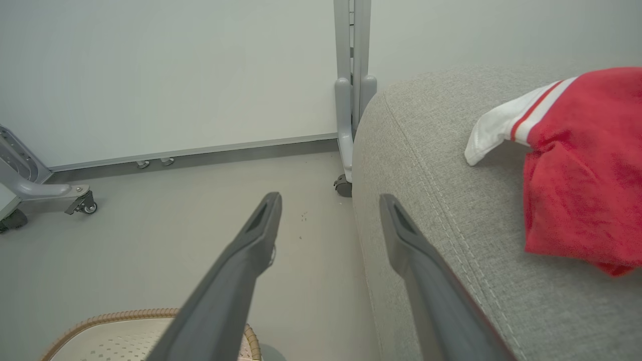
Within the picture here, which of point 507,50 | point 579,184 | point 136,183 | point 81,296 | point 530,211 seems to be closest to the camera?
point 579,184

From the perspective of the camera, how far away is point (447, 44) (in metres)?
0.582

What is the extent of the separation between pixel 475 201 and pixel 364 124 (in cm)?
22.4

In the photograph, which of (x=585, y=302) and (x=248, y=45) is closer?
(x=585, y=302)

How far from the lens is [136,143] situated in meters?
0.712

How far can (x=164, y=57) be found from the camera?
22.22 inches

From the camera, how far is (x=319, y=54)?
1.918 feet

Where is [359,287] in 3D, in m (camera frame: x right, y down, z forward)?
(0.075, 0.208, 0.470)

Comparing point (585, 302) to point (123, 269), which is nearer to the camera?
point (585, 302)

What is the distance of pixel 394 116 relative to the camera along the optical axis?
0.299 metres

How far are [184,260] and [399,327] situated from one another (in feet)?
1.679

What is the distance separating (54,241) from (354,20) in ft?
3.120

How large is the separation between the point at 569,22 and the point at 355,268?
772mm

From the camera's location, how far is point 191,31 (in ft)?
1.749

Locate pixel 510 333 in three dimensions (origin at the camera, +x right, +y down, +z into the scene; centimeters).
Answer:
(10.0, 8.1, 12.5)

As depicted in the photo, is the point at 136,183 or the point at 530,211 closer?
the point at 530,211

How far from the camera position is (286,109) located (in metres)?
0.673

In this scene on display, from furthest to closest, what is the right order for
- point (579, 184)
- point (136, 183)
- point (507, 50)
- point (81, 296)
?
1. point (136, 183)
2. point (507, 50)
3. point (81, 296)
4. point (579, 184)

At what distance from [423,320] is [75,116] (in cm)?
92.4

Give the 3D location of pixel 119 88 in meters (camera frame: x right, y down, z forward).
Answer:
(-0.508, -0.228, 0.604)

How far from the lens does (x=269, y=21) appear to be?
532mm

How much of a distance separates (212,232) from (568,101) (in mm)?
642

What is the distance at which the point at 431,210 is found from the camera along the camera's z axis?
197mm
